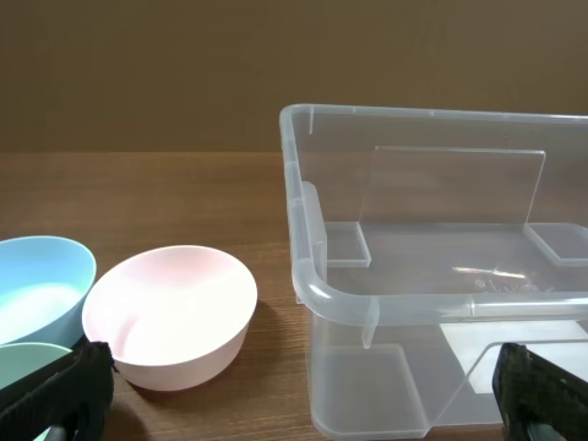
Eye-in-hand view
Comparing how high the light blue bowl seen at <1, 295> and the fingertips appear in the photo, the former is higher.
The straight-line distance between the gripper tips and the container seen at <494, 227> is 43.0cm.
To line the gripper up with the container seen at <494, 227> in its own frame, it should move 22.0cm to the right and 13.8cm down.
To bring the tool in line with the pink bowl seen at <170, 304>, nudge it left.
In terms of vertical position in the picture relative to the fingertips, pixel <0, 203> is further up.
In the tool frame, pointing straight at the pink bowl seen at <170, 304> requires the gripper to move down.
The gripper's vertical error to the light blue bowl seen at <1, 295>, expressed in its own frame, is 12.8cm down.
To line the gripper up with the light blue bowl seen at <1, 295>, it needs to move 25.3cm to the left.
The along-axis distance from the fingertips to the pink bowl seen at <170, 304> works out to 19.5cm.
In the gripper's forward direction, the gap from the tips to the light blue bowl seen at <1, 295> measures 19.6cm.
